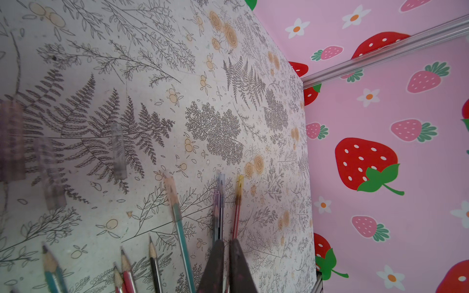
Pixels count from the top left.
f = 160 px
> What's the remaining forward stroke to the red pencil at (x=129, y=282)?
about 1.9 centimeters
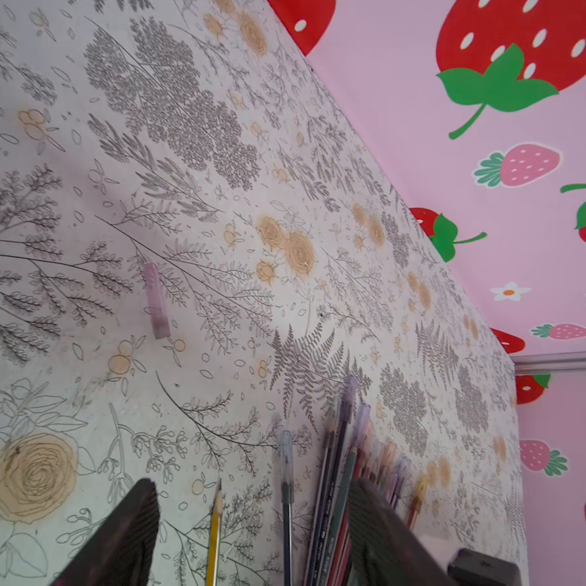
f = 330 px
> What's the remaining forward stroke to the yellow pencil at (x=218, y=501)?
about 7.8 centimeters
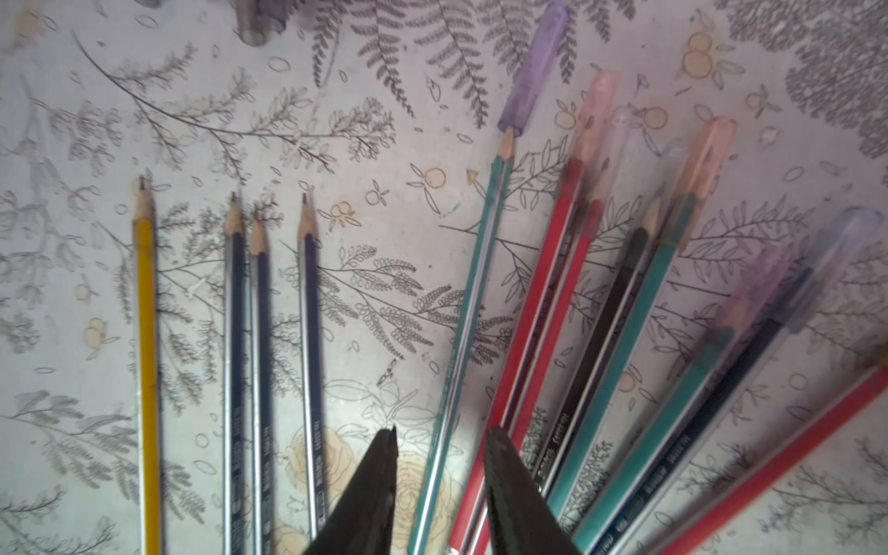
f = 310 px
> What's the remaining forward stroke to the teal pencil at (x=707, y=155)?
about 5.7 centimeters
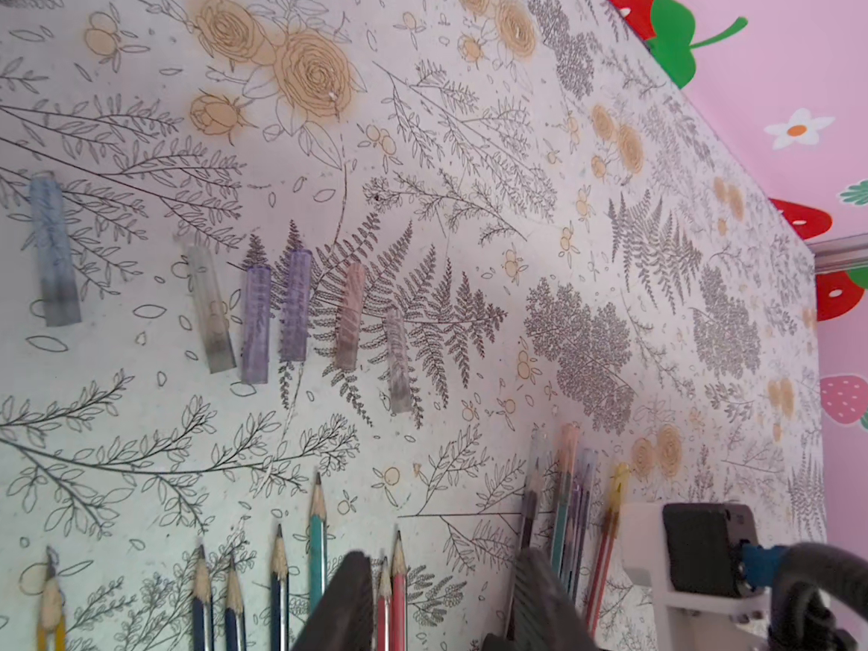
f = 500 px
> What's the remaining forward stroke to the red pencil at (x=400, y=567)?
about 8.9 centimeters
